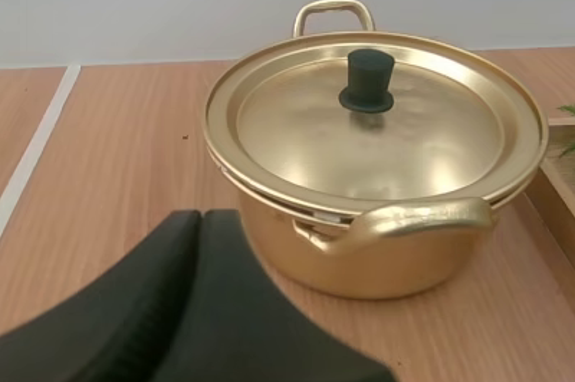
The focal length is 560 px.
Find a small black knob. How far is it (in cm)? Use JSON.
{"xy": [365, 95], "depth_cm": 27.3}
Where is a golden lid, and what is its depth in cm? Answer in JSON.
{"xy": [457, 131], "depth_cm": 26.7}
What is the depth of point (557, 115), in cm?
40.6
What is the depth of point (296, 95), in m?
0.30
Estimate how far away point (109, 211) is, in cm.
33.3
